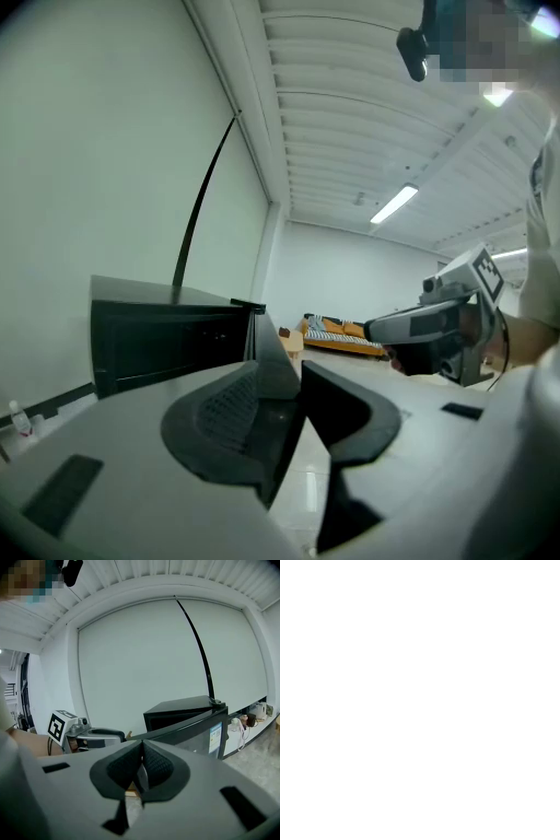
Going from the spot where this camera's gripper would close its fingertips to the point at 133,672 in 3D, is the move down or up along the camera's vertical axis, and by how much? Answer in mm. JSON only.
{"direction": "up", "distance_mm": 394}

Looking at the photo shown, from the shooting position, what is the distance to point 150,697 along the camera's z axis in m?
0.993

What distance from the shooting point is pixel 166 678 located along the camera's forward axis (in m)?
0.941

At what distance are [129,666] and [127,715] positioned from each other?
629 mm

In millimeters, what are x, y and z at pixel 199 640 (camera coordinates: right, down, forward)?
(781, -797, 800)

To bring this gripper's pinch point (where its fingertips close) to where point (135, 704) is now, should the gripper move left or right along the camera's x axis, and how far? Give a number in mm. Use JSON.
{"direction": "left", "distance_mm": 48}

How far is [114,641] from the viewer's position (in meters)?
0.982

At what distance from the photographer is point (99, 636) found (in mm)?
1006

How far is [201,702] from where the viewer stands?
362mm

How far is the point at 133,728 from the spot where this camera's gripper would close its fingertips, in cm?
101.8

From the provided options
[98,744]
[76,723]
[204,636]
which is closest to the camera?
[98,744]

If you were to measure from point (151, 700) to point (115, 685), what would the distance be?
49.8 centimetres

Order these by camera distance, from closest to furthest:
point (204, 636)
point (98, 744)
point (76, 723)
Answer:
point (98, 744)
point (76, 723)
point (204, 636)

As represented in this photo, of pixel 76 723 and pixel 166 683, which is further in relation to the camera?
pixel 166 683

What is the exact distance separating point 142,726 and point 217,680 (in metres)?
1.181

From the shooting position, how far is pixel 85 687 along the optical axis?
1.114 m

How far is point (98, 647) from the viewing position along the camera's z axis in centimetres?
102.6

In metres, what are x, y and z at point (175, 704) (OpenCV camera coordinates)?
(0.220, 0.029, 0.489)

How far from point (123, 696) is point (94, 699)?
1.507ft

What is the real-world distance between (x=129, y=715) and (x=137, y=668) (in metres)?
0.609

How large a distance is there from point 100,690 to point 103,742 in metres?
1.048

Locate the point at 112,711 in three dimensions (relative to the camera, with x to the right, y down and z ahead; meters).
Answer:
(-0.374, 0.159, 1.083)

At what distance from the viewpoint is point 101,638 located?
1.004 meters

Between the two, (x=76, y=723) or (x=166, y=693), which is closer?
(x=76, y=723)

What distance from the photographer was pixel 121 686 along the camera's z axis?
3.374 feet

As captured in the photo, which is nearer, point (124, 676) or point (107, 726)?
point (124, 676)

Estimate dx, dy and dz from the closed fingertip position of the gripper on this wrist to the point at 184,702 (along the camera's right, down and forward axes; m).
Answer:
(0.284, -0.036, 0.373)
